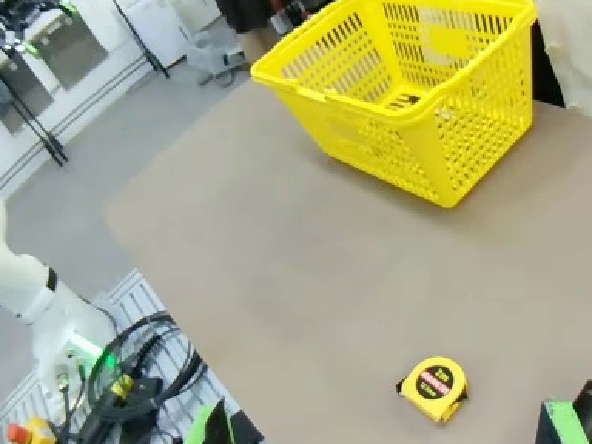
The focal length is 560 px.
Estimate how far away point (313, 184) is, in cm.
85.5
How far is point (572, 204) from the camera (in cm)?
64.3
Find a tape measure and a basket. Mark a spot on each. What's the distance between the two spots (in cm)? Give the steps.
Tape measure: pixel (433, 387), depth ~ 53.4 cm
Basket: pixel (406, 80), depth ~ 91.4 cm
Gap across the image ~ 41.1 cm
Depth gap = 91.4 - 53.4 = 38.0 cm
Distance = sqrt(gap across the image**2 + depth gap**2) = sqrt(41.1**2 + 38.0**2) = 56.0 cm
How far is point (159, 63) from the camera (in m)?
4.085
